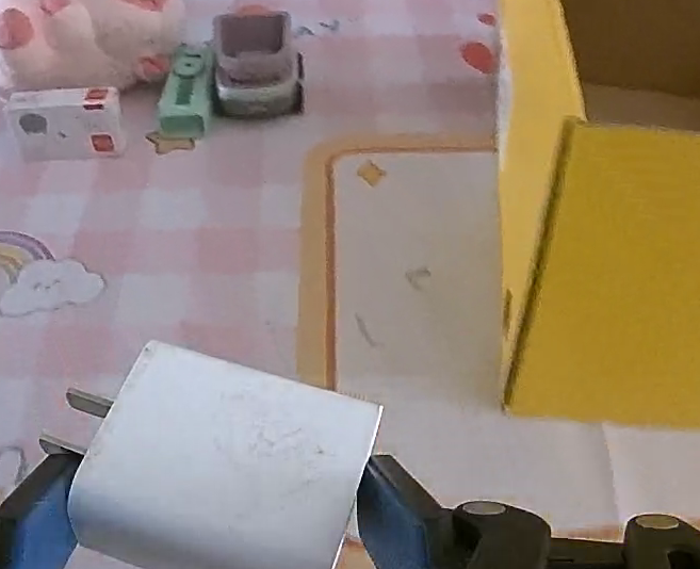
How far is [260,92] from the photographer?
0.369 metres

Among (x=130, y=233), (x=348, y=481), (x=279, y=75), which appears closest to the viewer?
(x=348, y=481)

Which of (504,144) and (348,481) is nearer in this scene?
(348,481)

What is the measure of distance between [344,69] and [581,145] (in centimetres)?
25.3

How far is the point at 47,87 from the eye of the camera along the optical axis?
0.364 meters

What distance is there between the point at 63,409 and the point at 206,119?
164 mm

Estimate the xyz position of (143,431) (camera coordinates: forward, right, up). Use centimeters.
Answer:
(12.6, -3.3, -2.4)

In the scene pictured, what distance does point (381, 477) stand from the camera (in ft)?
0.398

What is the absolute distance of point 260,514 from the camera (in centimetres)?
12.0

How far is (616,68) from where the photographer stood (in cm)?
39.8

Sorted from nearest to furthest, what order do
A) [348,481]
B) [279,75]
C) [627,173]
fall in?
[348,481] < [627,173] < [279,75]

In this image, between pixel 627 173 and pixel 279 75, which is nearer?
pixel 627 173

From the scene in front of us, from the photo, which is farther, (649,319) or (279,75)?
(279,75)

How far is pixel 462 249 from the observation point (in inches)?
12.76

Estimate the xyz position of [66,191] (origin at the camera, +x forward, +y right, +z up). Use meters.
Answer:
(0.351, -0.130, 0.044)

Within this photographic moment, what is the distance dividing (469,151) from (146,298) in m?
0.165

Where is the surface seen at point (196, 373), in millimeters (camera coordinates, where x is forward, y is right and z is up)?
(134, -26, -15)

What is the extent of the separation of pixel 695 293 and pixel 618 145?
58 millimetres

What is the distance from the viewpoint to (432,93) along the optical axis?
40.3 centimetres

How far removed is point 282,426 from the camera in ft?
0.425

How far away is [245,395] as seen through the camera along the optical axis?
0.434ft

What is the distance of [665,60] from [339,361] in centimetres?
24.9

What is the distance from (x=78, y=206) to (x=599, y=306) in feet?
0.760
